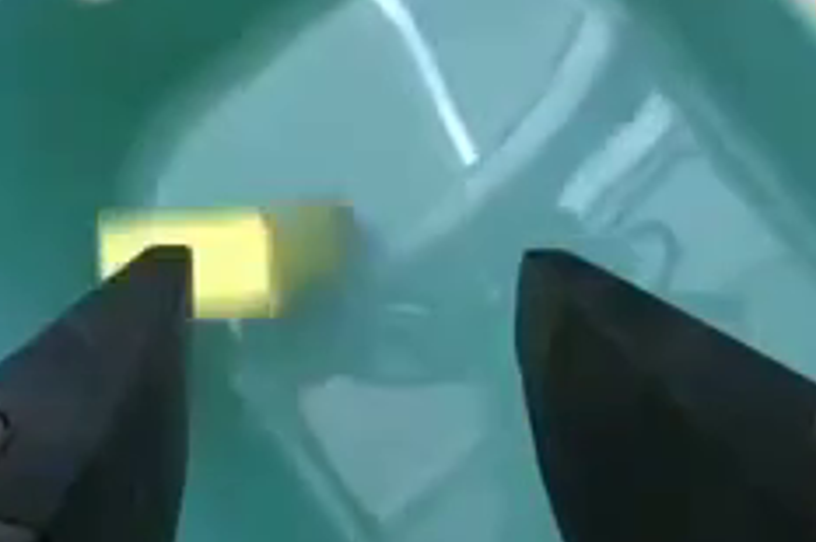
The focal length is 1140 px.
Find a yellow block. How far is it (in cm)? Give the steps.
Position in the image: (267, 250)
Opposite edges: (222, 211), (228, 316)
Apparent size = √((228 - 222)² + (316 - 211)²) = 105 px
True size ≈ 1.9 cm
Distance from the camera = focal length × true size / apparent size = 1140 × 1.9 / 105 = 20.6 cm
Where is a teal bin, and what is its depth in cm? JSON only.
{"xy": [457, 33], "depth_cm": 24.3}
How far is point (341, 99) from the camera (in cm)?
24.8
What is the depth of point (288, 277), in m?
0.213
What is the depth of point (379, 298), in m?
0.243
